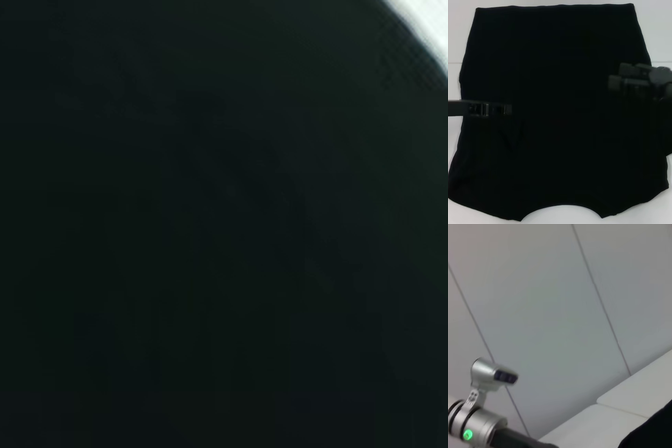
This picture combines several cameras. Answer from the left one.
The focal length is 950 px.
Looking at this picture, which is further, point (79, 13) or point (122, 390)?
point (79, 13)

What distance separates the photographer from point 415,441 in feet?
1.137

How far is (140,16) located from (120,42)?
28 mm

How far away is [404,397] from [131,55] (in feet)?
0.629

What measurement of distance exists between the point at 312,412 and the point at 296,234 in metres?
0.087

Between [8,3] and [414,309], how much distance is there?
0.217 metres

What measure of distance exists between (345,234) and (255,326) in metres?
0.082

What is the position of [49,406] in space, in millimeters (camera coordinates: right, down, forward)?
(-51, 53, 288)

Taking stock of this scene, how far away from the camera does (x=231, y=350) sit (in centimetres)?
33.6

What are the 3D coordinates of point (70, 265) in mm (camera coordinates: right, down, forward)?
(-52, 14, 329)

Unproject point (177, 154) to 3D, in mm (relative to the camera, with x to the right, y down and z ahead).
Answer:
(-20, -29, 397)

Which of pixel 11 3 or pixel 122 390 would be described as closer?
pixel 122 390

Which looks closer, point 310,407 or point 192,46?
point 310,407

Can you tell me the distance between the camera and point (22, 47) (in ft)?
1.310

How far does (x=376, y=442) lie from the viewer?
0.337 meters

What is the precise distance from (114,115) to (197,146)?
3.8 cm

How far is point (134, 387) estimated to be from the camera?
1.006ft

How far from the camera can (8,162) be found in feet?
1.148

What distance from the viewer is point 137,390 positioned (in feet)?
1.005

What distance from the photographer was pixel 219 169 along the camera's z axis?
40.3cm

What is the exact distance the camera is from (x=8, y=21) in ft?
1.337
